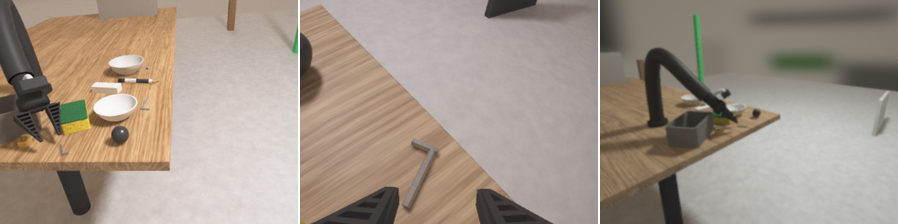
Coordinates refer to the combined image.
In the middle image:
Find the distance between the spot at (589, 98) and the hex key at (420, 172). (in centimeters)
Approx. 137.9 cm
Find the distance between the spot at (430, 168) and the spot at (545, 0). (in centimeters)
Approx. 236.7 cm
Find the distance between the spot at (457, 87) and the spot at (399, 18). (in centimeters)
Approx. 65.3 cm
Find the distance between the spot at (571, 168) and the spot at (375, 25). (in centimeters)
Approx. 126.5 cm
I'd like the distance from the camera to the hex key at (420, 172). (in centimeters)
Approx. 14.2 cm
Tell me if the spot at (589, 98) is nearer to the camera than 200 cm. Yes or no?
Yes
